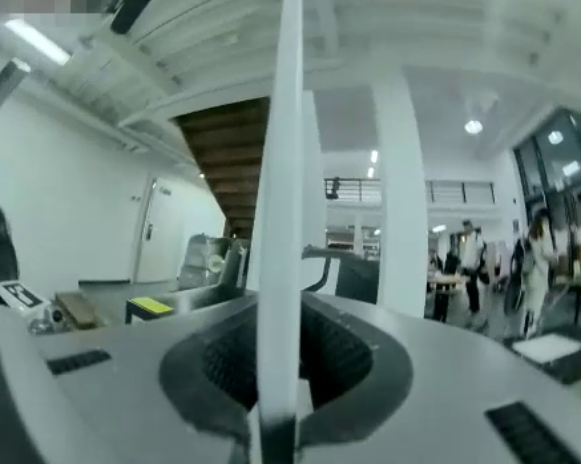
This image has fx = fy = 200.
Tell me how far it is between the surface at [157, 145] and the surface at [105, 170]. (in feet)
3.0 ft.
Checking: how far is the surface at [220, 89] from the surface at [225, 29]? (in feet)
1.8 ft.
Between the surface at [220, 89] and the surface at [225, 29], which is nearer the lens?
The surface at [225, 29].
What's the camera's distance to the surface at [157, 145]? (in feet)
8.7 ft.
